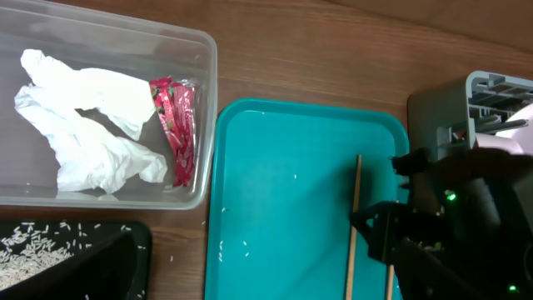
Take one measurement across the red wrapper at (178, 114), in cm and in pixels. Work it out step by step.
True size ≈ 12.4 cm
Opposite edges: (170, 76), (192, 172)
Size in pixels = √((192 - 170)² + (172 - 76)²) = 98 px
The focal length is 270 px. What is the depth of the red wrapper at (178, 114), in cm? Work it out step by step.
Depth = focal length × true size / size in pixels = 270 × 12.4 / 98 = 34.2 cm
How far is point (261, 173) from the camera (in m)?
0.38
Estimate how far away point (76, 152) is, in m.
0.31
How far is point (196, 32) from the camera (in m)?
0.28
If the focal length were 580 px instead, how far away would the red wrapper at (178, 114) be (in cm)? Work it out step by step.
Depth = focal length × true size / size in pixels = 580 × 12.4 / 98 = 73.4 cm
